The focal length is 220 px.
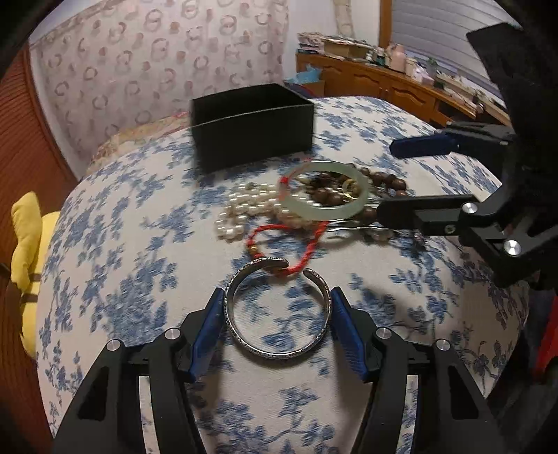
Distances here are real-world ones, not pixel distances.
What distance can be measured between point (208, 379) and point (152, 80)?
2.123 metres

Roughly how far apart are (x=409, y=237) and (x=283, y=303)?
116 mm

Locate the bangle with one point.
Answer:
[277, 311]

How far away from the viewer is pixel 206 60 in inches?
53.28

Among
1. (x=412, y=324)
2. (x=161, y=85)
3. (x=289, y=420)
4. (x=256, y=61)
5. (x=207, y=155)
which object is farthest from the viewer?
(x=256, y=61)

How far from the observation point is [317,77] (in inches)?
59.86

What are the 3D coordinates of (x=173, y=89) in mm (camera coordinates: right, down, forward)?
(-942, -1332, 1412)

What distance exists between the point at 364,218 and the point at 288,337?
3.83 inches

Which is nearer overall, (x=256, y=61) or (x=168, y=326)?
(x=168, y=326)

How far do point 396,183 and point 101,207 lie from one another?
328 millimetres

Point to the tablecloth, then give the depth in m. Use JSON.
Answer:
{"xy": [115, 265], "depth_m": 0.149}

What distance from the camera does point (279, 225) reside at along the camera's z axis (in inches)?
6.27

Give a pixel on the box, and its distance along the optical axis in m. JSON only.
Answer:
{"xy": [253, 127], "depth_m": 0.189}

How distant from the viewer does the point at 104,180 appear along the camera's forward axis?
0.239 meters

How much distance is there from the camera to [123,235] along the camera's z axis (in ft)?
0.555

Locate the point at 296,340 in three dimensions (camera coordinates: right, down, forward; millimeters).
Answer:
(11, 59, 114)

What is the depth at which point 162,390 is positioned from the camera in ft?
0.149

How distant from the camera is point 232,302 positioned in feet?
0.419

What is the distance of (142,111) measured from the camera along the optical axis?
140.0 centimetres

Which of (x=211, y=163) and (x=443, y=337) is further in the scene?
(x=211, y=163)
